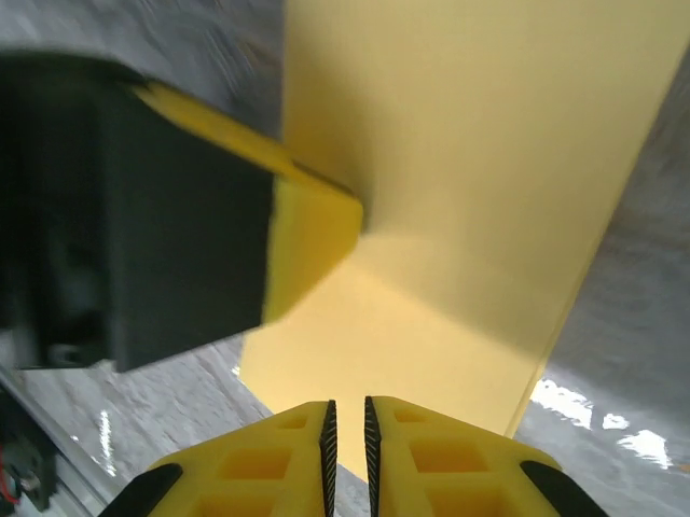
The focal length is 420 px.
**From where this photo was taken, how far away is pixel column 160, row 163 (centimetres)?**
about 7.8 centimetres

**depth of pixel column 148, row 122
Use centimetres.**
about 7.5 centimetres

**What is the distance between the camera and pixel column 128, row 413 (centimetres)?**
about 23.5 centimetres

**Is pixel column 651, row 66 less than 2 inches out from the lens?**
no

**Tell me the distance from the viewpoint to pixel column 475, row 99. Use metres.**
about 0.103 metres

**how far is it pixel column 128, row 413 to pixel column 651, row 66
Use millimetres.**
about 269 millimetres

